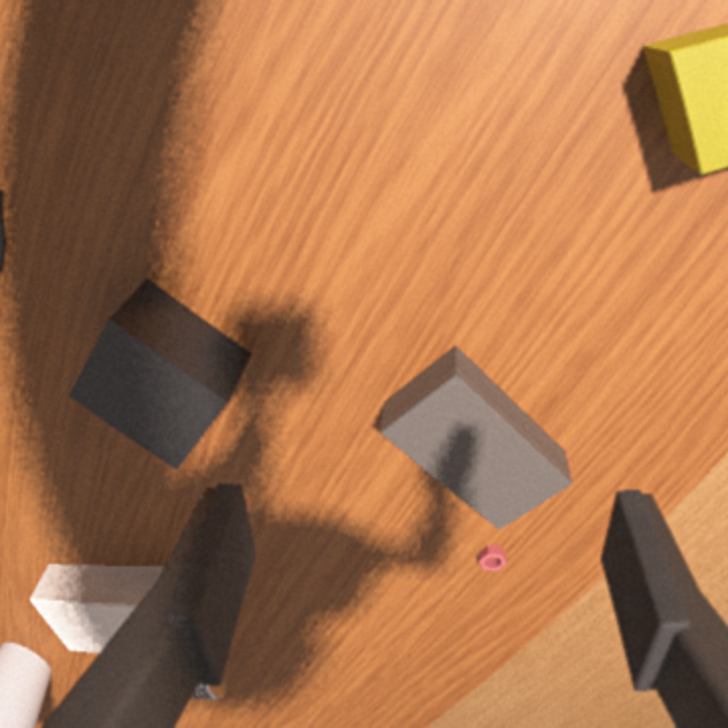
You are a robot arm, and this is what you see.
- aim check on the block @ (476, 439), tolerance 3 cm
Write 1 for yes and 0 for no.
- 0
- In which lateral direction, left or right, does the block @ (724, 94) sit relative to the gripper?
- From what I can see, right.
- Say how the jaws should travel, in their own frame, to arrive at the block @ (92, 601). Use centimetres.
- Estimate: 20.1 cm to the left, 18.5 cm down and 12.3 cm forward.
- How far from the tips of my gripper is the nut? Use centimetres.
- Estimated at 21.0 cm.
